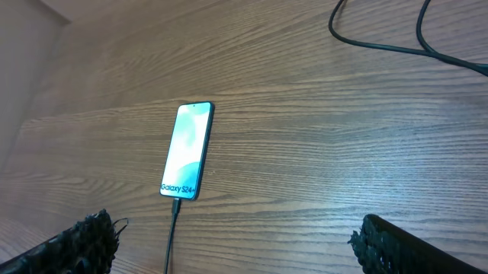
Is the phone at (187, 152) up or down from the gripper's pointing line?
down
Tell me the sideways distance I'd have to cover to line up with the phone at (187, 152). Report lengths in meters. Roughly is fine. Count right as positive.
-0.09
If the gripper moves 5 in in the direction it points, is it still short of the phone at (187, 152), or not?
Yep.
